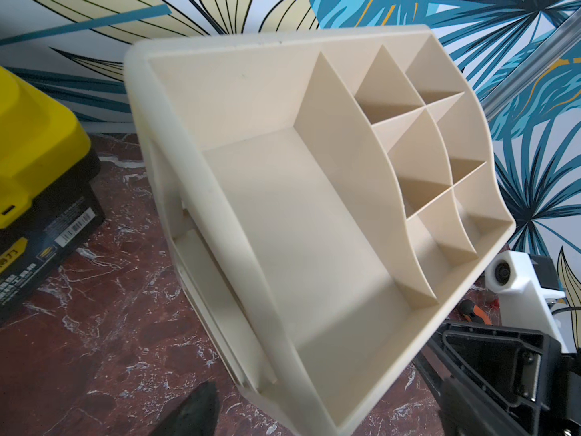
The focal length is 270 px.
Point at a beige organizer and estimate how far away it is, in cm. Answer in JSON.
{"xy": [317, 142], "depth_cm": 17.7}
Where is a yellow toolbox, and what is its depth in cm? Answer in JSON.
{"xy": [23, 211], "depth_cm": 18.8}
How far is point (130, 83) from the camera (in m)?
0.096
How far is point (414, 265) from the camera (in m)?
0.159
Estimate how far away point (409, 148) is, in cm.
19.0
